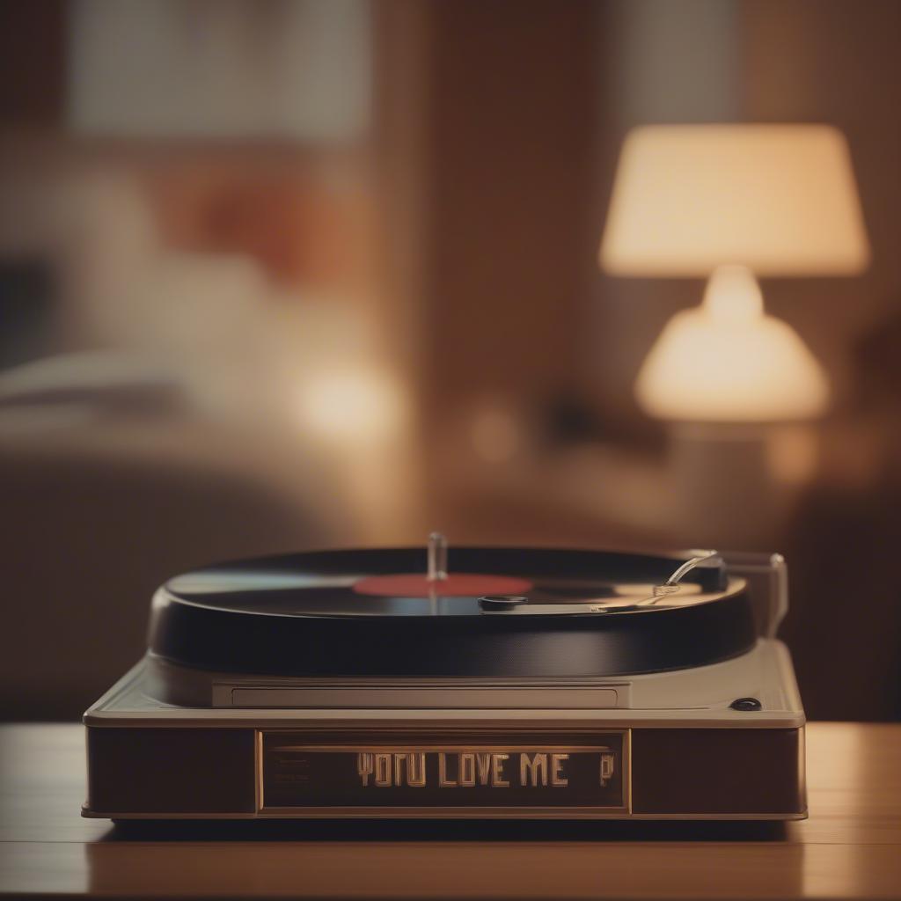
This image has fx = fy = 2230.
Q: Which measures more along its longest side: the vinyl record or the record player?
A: The record player.
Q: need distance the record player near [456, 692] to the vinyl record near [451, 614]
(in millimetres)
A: 39 mm.
